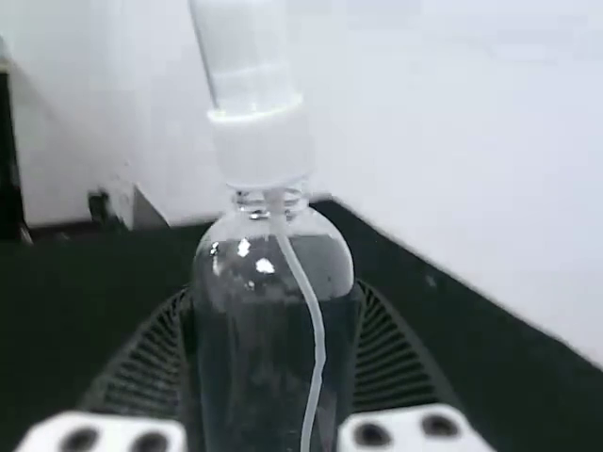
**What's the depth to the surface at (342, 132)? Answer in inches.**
approx. 18.9 inches

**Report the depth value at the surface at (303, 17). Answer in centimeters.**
approx. 48.2 centimeters

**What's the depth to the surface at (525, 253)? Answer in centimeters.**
approx. 35.7 centimeters

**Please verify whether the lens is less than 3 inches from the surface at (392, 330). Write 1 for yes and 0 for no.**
0

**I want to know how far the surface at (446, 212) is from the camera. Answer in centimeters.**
approx. 39.9 centimeters

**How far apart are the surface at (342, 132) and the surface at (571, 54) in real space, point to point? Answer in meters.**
approx. 0.230 meters

